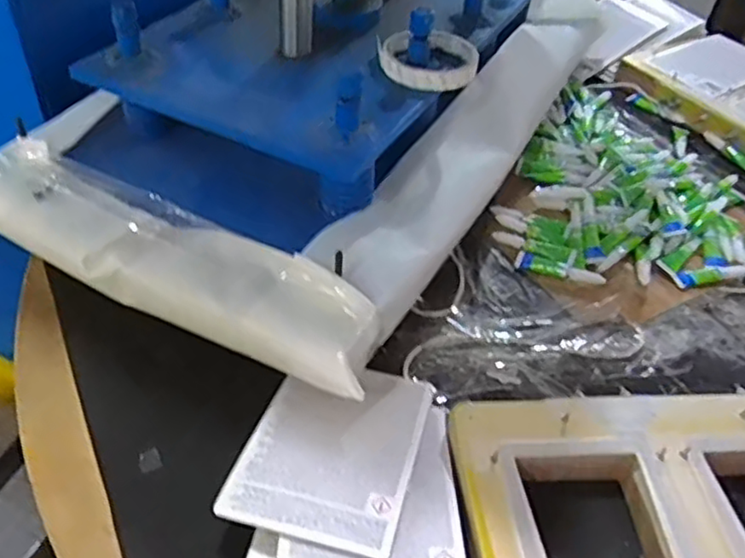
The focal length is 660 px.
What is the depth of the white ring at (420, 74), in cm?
62.6
